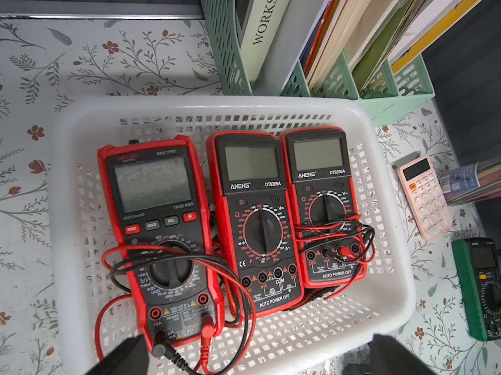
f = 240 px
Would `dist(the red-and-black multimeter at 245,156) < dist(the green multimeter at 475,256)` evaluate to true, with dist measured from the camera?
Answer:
yes
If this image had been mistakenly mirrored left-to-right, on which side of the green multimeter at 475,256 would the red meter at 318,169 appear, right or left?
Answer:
right
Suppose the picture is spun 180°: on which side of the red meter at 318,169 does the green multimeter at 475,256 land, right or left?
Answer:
left
